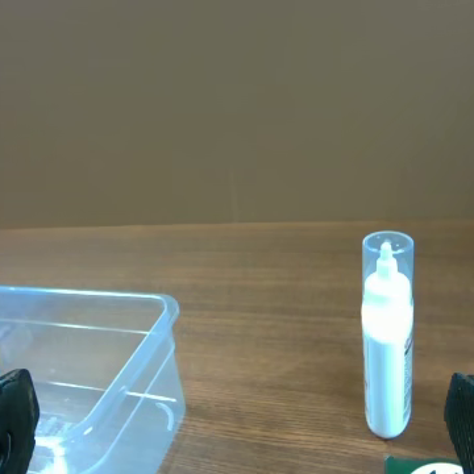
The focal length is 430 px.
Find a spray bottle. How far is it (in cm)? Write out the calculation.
Location: (386, 245)
Endpoints: (363, 334), (411, 335)
Apparent size = √((411 − 363)² + (335 − 334)²) = 48 px
Real size ≈ 2.8 cm
Depth = focal length × real size / apparent size = 430 × 2.8 / 48 = 25.1 cm
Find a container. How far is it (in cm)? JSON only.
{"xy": [88, 337], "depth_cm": 34.6}
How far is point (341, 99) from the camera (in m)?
0.556
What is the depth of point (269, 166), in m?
0.623
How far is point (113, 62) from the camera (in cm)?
60.5
